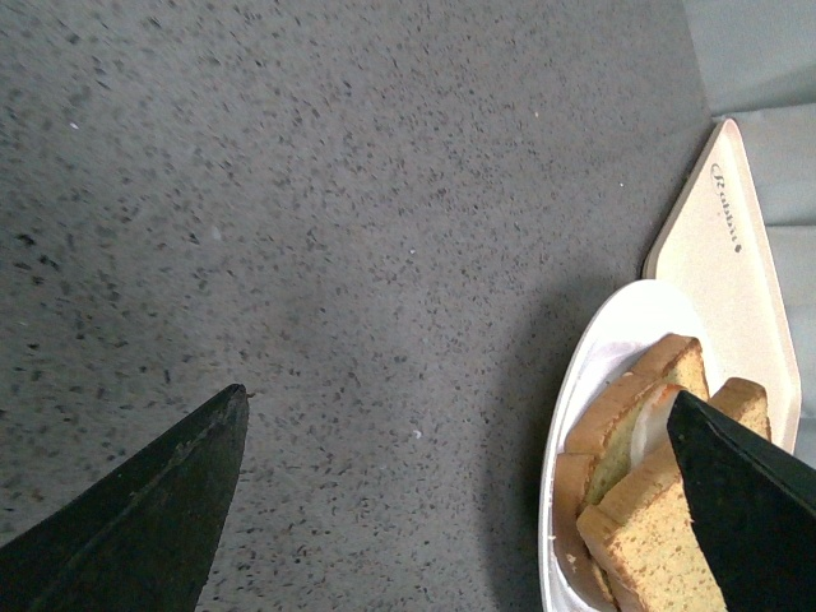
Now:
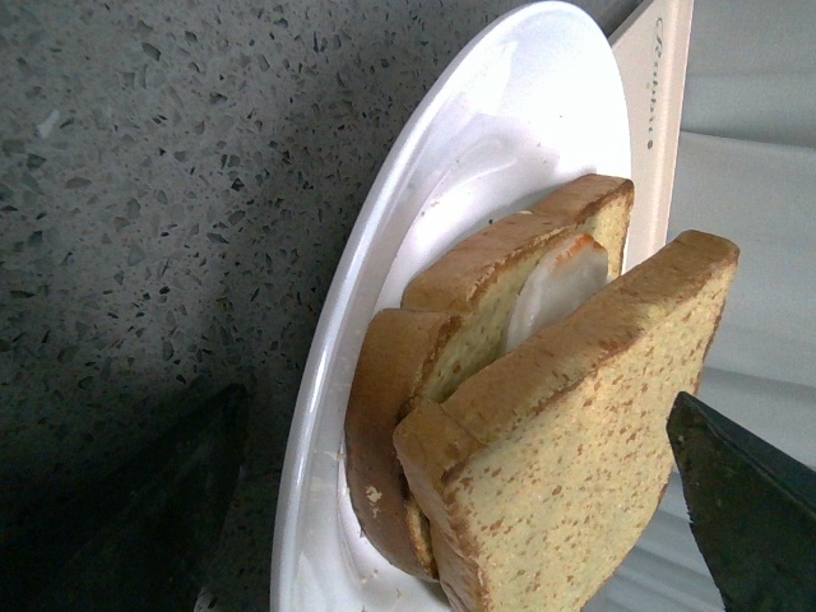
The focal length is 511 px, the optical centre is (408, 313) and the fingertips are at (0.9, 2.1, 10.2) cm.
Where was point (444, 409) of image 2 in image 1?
[599, 508]
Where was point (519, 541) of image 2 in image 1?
[662, 581]
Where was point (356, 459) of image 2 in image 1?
[558, 539]
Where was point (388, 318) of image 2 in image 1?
[560, 460]
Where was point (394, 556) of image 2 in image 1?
[590, 597]
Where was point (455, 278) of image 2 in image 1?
[592, 432]
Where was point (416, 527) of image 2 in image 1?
[599, 576]
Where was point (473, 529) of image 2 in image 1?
[629, 571]
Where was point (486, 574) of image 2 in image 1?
[645, 601]
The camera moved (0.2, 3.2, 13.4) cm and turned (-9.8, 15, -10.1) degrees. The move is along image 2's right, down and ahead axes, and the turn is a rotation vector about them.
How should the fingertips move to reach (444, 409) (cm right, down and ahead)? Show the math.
Same point in image 1: (599, 508)
Lens distortion: small, but the point shifts too little to triangulate reliably
Depth by eye ≈ 11.2 cm
Right of the camera = (x - centre x) * depth / focal length = (444 - 408) * 11.2 / 511 = 0.8 cm
Down from the camera = (y - centre y) * depth / focal length = (409 - 313) * 11.2 / 511 = 2.1 cm
Offset = (right, down, depth) - fingertips = (0.8, 2.1, 11.2) - (0.9, 2.1, 10.2) = (-0.1, 0.0, 1.0) cm
Between the fingers? maybe
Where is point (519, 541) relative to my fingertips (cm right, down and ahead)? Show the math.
Same point in image 1: (662, 581)
Lens distortion: too large to triangulate
Depth by eye ≈ 13.1 cm
Right of the camera = (x - centre x) * depth / focal length = (519 - 408) * 13.1 / 511 = 2.8 cm
Down from the camera = (y - centre y) * depth / focal length = (541 - 313) * 13.1 / 511 = 5.8 cm
Offset = (right, down, depth) - fingertips = (2.8, 5.8, 13.1) - (0.9, 2.1, 10.2) = (1.9, 3.7, 2.9) cm
Between the fingers? no
